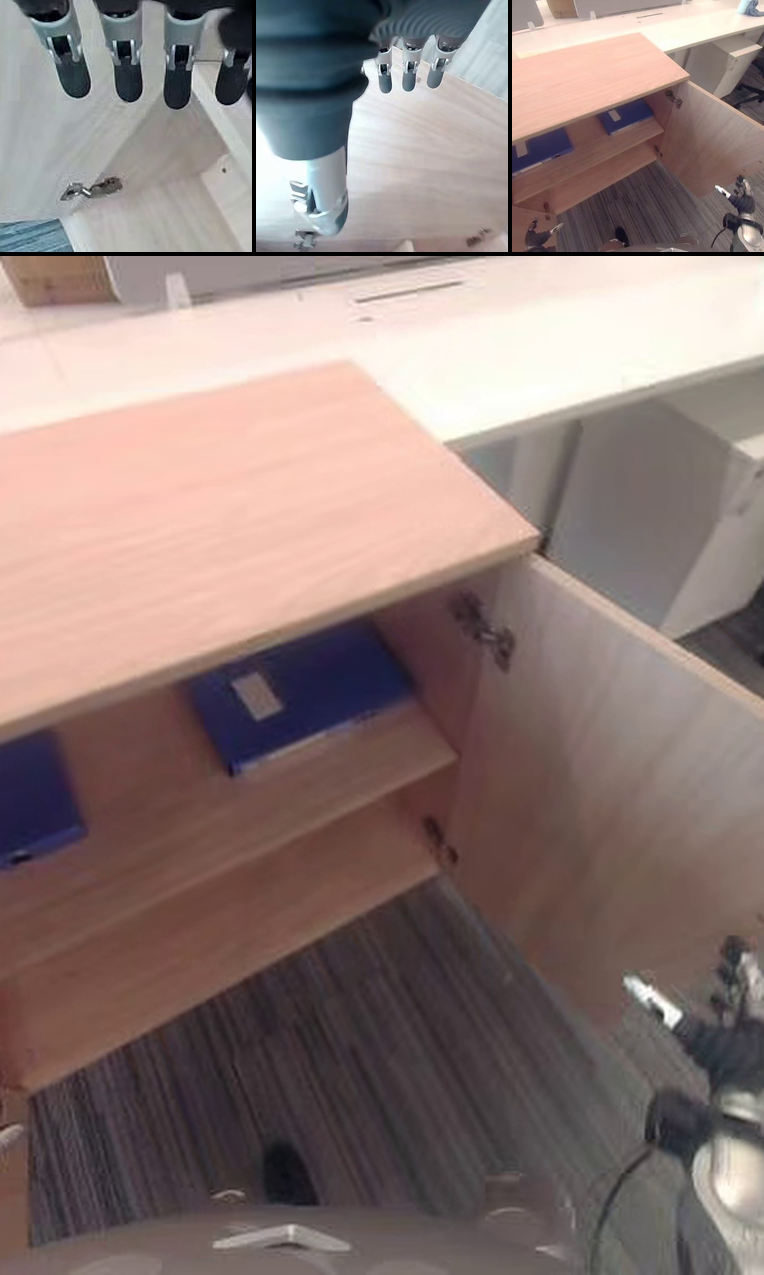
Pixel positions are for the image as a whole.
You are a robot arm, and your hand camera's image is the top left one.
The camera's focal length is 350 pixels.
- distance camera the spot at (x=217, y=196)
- 69.2 cm.
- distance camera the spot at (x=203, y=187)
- 71.0 cm.
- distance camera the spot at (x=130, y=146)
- 43.7 cm.
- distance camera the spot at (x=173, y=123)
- 42.6 cm.
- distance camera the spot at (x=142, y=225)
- 60.0 cm.
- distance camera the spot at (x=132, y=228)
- 59.0 cm.
